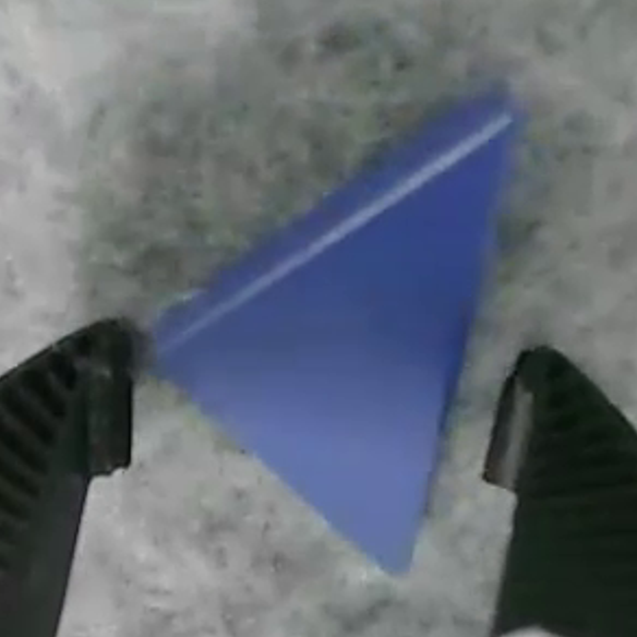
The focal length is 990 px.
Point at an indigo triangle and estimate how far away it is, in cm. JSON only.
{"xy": [367, 302], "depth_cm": 11.1}
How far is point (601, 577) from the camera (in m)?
0.083
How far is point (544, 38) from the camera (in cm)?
9.4
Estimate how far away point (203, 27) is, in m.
0.096
